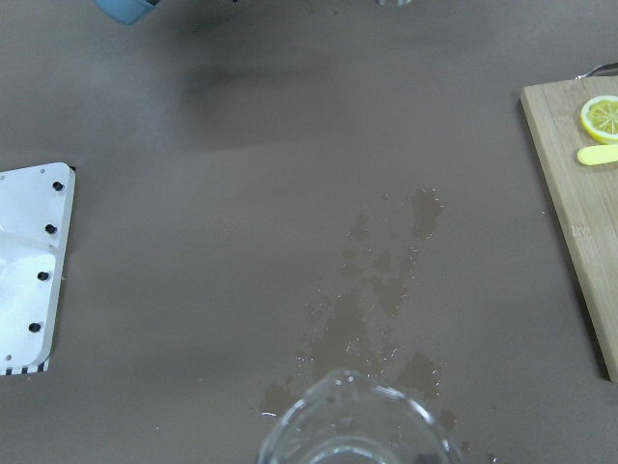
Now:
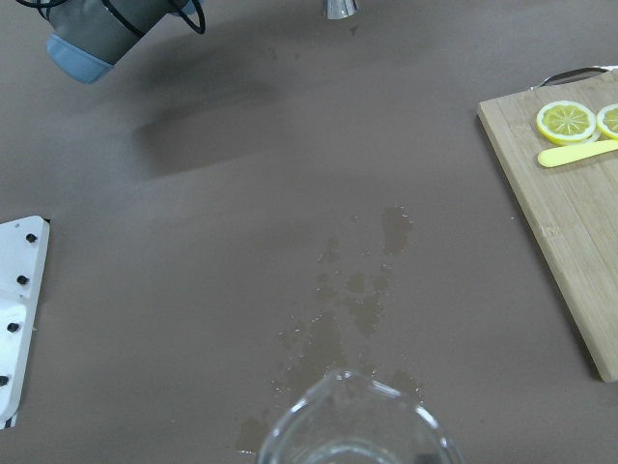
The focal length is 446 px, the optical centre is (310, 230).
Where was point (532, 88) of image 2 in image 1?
[580, 77]
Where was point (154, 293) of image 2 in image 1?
[182, 254]
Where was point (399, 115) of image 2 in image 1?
[439, 91]
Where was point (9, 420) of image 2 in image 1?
[41, 364]
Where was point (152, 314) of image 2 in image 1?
[180, 275]
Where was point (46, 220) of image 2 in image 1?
[72, 168]
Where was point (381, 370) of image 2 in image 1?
[402, 351]
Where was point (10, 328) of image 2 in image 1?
[40, 276]
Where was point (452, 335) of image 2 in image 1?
[472, 324]
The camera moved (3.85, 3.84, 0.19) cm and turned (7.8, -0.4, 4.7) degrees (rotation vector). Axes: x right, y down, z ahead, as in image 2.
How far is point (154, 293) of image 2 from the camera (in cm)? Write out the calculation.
Same point in image 1: (182, 254)
Lens distortion: small
Corrected for the turn = (182, 254) rotated by (-7.8, 0.4, -4.7) degrees = (188, 326)
Disparity in x = 188 - 154 = 34 px
Pixels from centre = 188 - 310 = -122 px
Depth = (focal length × move right - pixels from centre × move ahead) / disparity = (446 × 3.85 - (-122) × 0.19) / 34 = (1717.1 - (-23.18)) / 34 = 1740.28 / 34 = 51.2 cm
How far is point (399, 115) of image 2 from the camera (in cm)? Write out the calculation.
Same point in image 1: (439, 91)
Lens distortion: small
Corrected for the turn = (439, 91) rotated by (-7.8, 0.4, -4.7) degrees = (429, 145)
Disparity in x = 429 - 399 = 30 px
Pixels from centre = 429 - 310 = 119 px
Depth = (focal length × move right - pixels from centre × move ahead) / disparity = (446 × 3.85 - 119 × 0.19) / 30 = (1717.1 - 22.61) / 30 = 1694.49 / 30 = 56.5 cm
